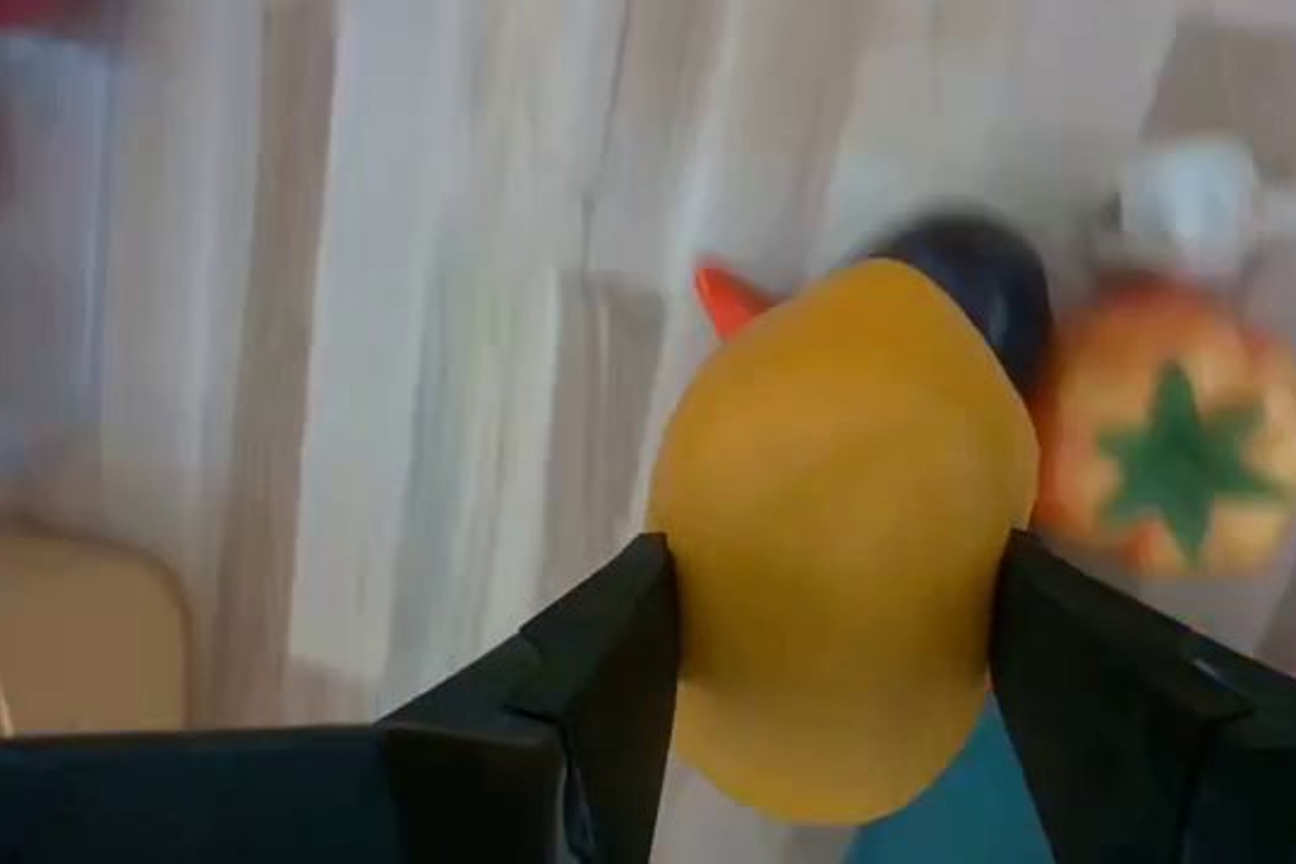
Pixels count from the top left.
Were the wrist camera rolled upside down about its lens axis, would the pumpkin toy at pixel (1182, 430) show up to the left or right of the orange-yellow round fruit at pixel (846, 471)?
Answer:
left
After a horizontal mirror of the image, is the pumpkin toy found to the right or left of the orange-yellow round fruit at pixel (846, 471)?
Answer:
left
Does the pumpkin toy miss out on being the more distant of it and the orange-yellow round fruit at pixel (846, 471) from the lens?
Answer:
no
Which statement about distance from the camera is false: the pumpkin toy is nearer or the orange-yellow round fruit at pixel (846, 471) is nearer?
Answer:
the pumpkin toy is nearer
